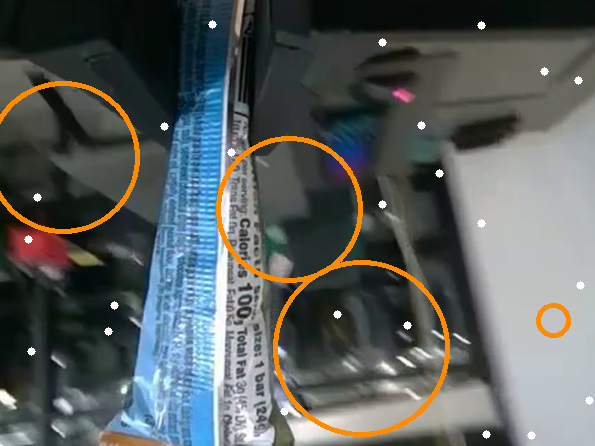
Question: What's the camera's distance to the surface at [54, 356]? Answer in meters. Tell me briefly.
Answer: It's roughly 2.96 m from the lens.

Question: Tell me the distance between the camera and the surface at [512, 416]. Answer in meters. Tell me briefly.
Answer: I'd say 3.09 m.

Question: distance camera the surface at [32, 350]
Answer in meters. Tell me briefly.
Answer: That's 2.95 m.

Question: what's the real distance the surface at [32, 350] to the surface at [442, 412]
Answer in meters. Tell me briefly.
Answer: Looks like 2.90 m.

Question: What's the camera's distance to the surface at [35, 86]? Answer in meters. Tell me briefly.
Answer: The camera is 2.13 m from the surface at [35, 86].

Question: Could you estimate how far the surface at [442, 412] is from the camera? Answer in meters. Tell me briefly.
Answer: That's 3.26 m.

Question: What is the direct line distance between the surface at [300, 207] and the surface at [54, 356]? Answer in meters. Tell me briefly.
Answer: Just about 2.51 m.

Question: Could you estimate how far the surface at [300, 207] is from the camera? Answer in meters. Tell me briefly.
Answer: That's 1.35 m.

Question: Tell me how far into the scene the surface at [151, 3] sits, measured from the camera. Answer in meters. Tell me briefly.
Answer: 0.07 m, roughly.

